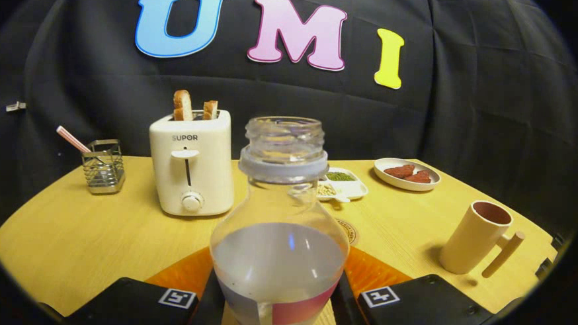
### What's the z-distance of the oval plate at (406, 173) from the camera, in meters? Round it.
0.53m

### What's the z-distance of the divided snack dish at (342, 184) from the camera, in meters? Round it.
0.45m

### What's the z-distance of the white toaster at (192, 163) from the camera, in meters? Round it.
0.27m

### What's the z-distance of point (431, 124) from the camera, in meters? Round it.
0.94m

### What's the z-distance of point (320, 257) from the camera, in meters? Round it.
0.08m

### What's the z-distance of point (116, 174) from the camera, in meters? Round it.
0.32m

